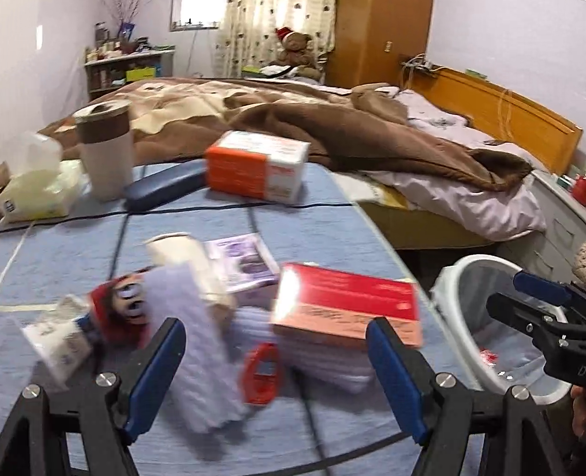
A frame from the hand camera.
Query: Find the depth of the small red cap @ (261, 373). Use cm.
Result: The small red cap @ (261, 373) sits about 17.9 centimetres away.
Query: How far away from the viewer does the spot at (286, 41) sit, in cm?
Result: Maybe 214.8 centimetres.
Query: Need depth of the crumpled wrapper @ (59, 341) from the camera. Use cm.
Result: Roughly 13.9 centimetres.
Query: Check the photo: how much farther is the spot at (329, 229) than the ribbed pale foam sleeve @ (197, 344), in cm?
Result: Depth difference is 20.6 centimetres.
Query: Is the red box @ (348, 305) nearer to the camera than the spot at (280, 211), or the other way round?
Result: Pretty sure it's the red box @ (348, 305).
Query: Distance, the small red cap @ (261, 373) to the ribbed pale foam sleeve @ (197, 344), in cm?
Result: About 5.2 centimetres apart.
